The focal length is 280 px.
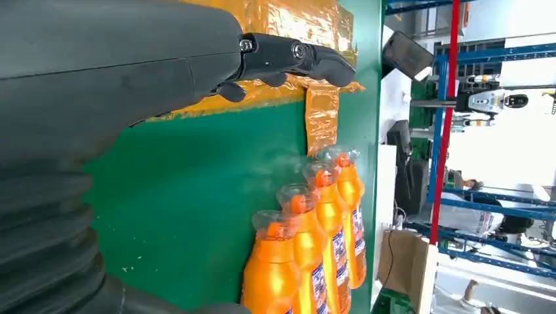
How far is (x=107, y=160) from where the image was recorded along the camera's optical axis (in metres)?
0.213

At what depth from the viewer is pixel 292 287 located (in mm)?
350

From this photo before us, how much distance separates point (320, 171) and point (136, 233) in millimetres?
295

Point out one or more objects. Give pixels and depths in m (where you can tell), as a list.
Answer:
- sheet (321,118)
- bottles (309,255): 0.387 m

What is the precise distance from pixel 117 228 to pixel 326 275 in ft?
1.132

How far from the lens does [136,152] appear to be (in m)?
0.233

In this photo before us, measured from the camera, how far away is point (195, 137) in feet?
0.935

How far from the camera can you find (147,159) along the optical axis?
241 millimetres

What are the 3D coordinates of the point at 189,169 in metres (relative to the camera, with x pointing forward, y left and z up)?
(0.282, 0.094, -0.010)

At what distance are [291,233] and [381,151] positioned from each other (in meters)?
0.604

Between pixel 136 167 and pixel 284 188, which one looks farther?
pixel 284 188

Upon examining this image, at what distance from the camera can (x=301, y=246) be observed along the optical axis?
383mm

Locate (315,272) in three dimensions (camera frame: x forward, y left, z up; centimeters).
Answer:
(40.5, -4.7, -16.5)

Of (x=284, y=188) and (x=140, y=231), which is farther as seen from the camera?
(x=284, y=188)

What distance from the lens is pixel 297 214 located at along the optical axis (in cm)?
38.3

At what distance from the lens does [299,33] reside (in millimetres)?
429

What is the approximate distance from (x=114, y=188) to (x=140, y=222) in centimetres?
3.9
